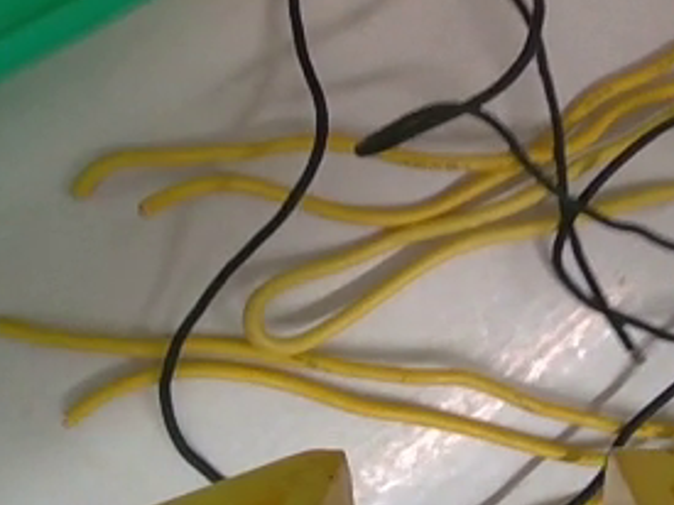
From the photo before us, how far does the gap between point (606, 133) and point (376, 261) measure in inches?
1.89

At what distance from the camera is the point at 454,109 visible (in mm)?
166

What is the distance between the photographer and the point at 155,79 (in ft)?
0.522

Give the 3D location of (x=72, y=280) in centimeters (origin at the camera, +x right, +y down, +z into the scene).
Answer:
(-4.2, 0.4, 16.2)

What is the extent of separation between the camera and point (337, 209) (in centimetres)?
16.5

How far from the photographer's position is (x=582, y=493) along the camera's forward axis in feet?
0.581

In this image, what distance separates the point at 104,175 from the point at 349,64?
44mm

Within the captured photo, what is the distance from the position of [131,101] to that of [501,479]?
3.66 inches

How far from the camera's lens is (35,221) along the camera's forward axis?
0.159 m

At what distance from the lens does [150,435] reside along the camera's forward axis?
0.549 ft

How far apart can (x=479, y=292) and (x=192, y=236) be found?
2.00 inches

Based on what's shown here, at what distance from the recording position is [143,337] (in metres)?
0.165

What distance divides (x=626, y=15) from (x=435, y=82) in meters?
0.039

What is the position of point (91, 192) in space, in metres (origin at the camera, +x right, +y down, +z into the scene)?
(-0.039, -0.010, 0.160)

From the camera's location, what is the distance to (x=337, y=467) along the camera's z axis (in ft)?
0.294

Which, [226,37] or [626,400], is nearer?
[226,37]

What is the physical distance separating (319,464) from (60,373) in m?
0.085

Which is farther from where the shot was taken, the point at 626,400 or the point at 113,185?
the point at 626,400

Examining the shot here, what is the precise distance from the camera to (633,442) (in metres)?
0.183

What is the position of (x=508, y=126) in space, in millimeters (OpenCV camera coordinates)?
(31, -23, 170)
